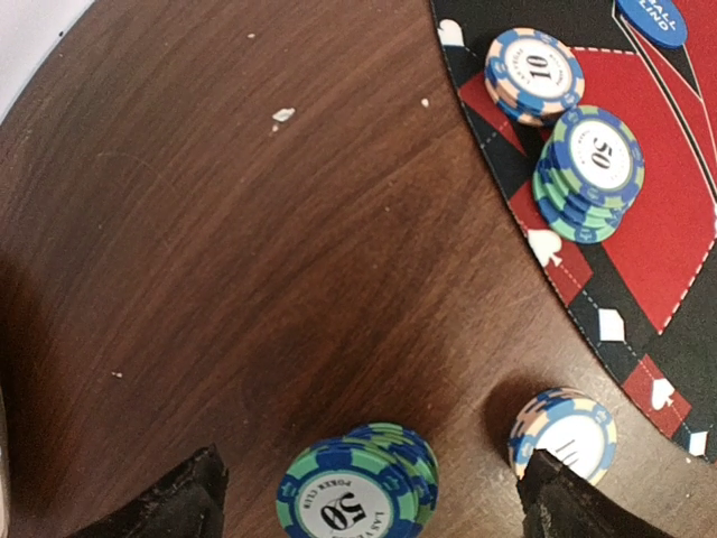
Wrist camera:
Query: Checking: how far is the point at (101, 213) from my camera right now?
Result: 13.7cm
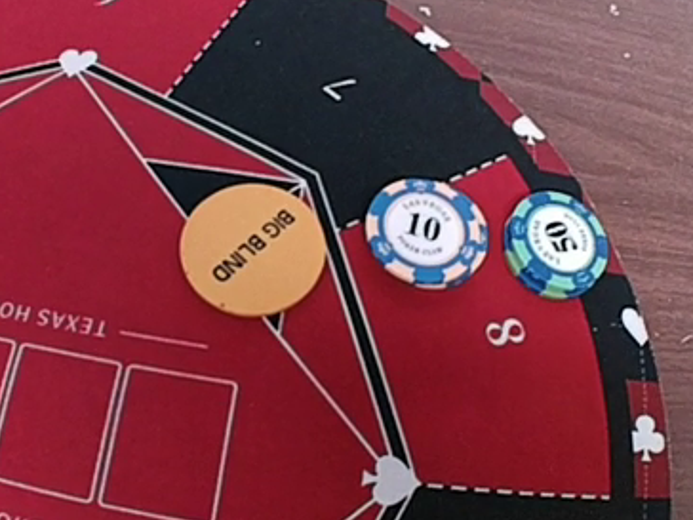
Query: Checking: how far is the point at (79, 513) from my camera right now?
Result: 17.0cm
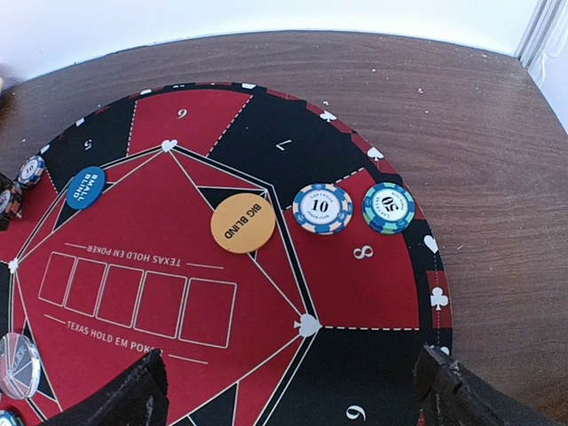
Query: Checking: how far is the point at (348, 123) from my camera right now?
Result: 27.2cm
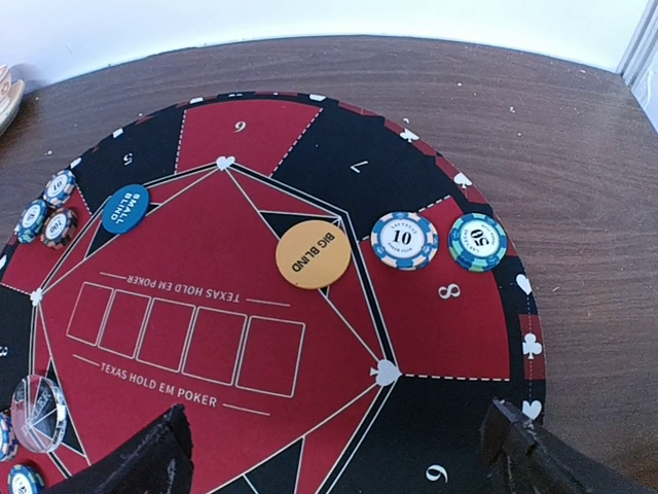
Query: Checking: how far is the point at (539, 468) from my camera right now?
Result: 6.1cm
